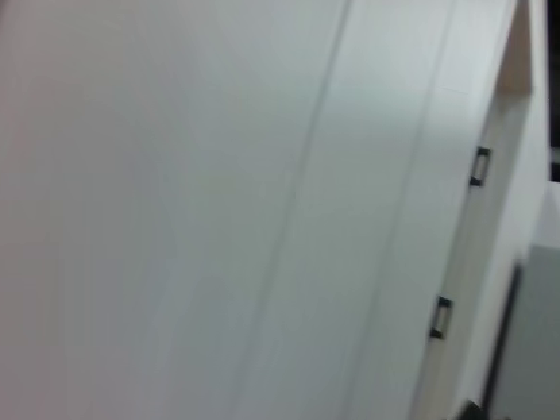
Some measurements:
- Is the spot at pixel [169, 182] more remote from the camera than the spot at pixel [35, 307]?
- Yes
- Depth to the spot at pixel [92, 266], please. Report lengths in centimetres. No need to be exact. Tell me briefly.
- Looks like 47 centimeters.
- distance from camera to the spot at pixel [381, 37], in centimetres? No need to be exact. Tell me briefly.
- Roughly 89 centimeters.
- distance from camera to the spot at pixel [207, 343], in centimetres? No need to be exact. Tell me briefly.
- About 63 centimeters from the camera.
- What's the camera's distance to the spot at pixel [190, 251], in centimetres? No need to be exact. Tell me briefly.
- The camera is 58 centimeters from the spot at pixel [190, 251].
- how far is the spot at pixel [92, 266] from the spot at pixel [169, 182] in real life
Report lengths in centimetres. No need to be exact. Tell me briefly.
- roughly 9 centimeters
- How far does the spot at pixel [544, 243] lie from the point of view of this shot, in centimetres? No need to be exact. Tell me briefly.
- The spot at pixel [544, 243] sits about 339 centimeters away.
- I'd like to know the distance between the spot at pixel [207, 343] and the spot at pixel [190, 251]. Report lengths in centimetres. No need to be exact. Tell me briefly.
- Best guess: 9 centimeters.
